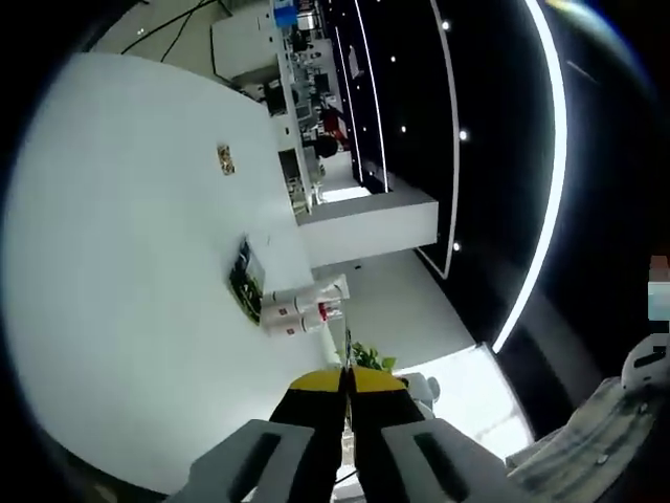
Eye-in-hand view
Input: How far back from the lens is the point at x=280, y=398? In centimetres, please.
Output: 38.4 centimetres
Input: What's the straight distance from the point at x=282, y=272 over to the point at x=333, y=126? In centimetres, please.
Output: 459.5 centimetres
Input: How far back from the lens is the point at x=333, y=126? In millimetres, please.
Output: 4118 millimetres
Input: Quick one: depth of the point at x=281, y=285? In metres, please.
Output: 0.634 metres
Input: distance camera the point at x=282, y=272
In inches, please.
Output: 26.4 inches
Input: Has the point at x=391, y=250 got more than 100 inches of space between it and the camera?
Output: yes
